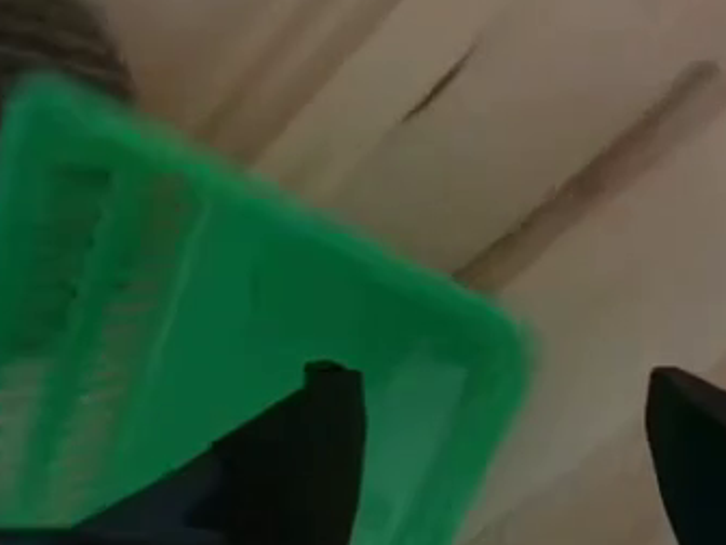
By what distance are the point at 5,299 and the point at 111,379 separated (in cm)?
5.2

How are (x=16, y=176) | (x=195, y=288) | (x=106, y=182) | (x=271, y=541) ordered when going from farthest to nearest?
(x=195, y=288) → (x=106, y=182) → (x=16, y=176) → (x=271, y=541)

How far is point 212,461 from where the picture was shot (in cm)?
7.4

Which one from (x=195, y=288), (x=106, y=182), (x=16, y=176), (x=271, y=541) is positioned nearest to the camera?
(x=271, y=541)

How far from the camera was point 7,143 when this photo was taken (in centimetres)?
15.8

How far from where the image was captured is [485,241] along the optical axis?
0.18m

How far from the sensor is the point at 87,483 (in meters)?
0.23

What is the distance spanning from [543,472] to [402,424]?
1.56 inches

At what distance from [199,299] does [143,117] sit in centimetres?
5.5

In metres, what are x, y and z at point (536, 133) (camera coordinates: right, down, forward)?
(0.043, -0.034, 0.170)

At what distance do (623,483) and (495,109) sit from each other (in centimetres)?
10.1

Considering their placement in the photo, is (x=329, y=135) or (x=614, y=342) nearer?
(x=614, y=342)

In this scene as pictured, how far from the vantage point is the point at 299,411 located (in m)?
0.09

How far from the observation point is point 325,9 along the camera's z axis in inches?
7.35

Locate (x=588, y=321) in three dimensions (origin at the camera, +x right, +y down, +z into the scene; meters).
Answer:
(0.057, 0.012, 0.170)

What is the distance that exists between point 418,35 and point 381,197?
42 mm

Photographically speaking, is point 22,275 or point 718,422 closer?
point 718,422

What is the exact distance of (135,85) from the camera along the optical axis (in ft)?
0.69

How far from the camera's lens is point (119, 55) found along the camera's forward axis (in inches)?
8.20

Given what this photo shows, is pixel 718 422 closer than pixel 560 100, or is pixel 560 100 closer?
pixel 718 422

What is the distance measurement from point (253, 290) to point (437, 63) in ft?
0.27

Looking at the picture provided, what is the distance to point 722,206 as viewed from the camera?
0.15m

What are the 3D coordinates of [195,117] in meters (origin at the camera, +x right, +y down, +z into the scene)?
(-0.046, -0.043, 0.205)
